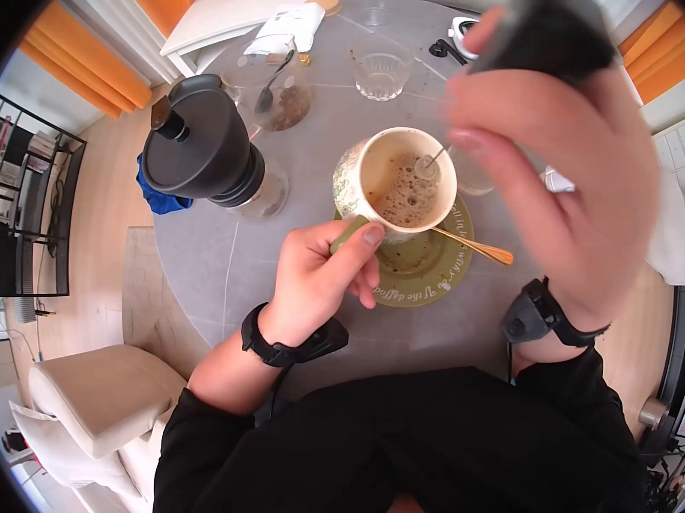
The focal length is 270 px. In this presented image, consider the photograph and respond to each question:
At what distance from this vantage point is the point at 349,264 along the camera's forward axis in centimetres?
17.6

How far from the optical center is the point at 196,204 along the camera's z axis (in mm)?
341

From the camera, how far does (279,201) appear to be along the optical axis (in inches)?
13.05

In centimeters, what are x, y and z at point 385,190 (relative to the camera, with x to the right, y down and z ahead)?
(3.8, -6.0, 23.1)

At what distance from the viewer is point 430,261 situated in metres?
0.300

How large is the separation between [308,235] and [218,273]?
204 millimetres

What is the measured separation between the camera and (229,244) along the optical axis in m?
0.333

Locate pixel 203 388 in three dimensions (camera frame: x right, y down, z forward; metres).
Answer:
(-0.162, 0.148, 0.245)

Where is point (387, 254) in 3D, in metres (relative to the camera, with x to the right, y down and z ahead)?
(0.053, -0.003, 0.307)

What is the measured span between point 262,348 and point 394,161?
206 millimetres

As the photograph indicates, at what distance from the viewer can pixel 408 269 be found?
0.304 meters

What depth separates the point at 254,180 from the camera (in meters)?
0.244

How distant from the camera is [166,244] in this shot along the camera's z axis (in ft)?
1.136

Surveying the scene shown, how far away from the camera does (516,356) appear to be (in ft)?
0.785

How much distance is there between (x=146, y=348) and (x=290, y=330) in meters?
1.303
